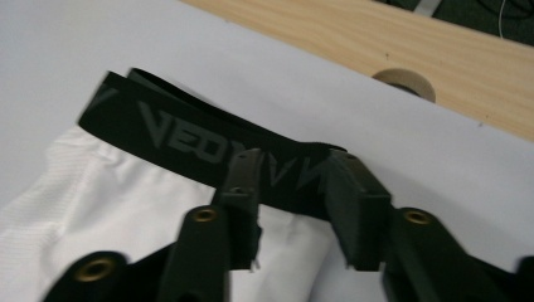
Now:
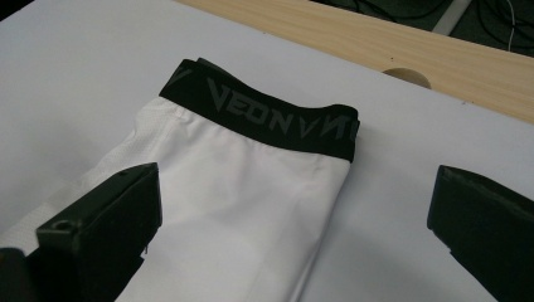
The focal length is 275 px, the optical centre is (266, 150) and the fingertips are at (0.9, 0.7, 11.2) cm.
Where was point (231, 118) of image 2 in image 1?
[175, 157]
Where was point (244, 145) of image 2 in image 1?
[196, 193]
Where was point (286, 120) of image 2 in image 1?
[251, 157]
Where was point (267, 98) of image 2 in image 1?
[225, 126]
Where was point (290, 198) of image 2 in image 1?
[258, 271]
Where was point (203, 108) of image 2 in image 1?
[136, 145]
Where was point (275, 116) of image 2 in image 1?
[236, 151]
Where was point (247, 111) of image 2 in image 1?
[197, 146]
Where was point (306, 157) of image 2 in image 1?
[279, 215]
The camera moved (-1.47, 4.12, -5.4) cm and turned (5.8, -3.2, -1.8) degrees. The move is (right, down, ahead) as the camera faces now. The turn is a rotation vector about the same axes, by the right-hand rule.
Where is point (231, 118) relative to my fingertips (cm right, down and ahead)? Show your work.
Same point in image 1: (175, 157)
Lens distortion: small
With the camera's turn undone = (175, 157) rotated by (-5.8, 3.2, 1.8) degrees = (191, 182)
Parallax in y = 182 - 118 = 64 px
Pixels from centre = 182 - 150 = 32 px
Depth = (focal length * move down - pixels from centre * move ahead) / parallax = (275 * 4.12 - 32 * (-5.4)) / 64 = (1133 - (-172.8)) / 64 = 1305.8 / 64 = 20.4 cm
Right of the camera = (x - centre x) * depth / focal length = (231 - 266) * 20.4 / 275 = -2.6 cm
Down from the camera = (y - centre y) * depth / focal length = (118 - 150) * 20.4 / 275 = -2.4 cm
From the fingertips = (right, down, depth) - fingertips = (-2.6, -2.4, 20.4) - (0.9, 0.7, 11.2) = (-3.5, -3.1, 9.2) cm
Between the fingers? no
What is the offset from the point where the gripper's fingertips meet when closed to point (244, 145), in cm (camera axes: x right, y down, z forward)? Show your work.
Same point in image 1: (196, 193)
Lens distortion: small
With the camera's turn undone = (196, 193) rotated by (-5.8, 3.2, 1.8) degrees = (209, 219)
Parallax in y = 219 - 145 = 74 px
Pixels from centre = 219 - 150 = 69 px
Depth = (focal length * move down - pixels from centre * move ahead) / parallax = (275 * 4.12 - 69 * (-5.4)) / 74 = (1133 - (-372.6)) / 74 = 1505.6 / 74 = 20.3 cm
Right of the camera = (x - centre x) * depth / focal length = (244 - 266) * 20.3 / 275 = -1.6 cm
Down from the camera = (y - centre y) * depth / focal length = (145 - 150) * 20.3 / 275 = -0.4 cm
From the fingertips = (right, down, depth) - fingertips = (-1.6, -0.4, 20.3) - (0.9, 0.7, 11.2) = (-2.5, -1.1, 9.1) cm
Between the fingers? no
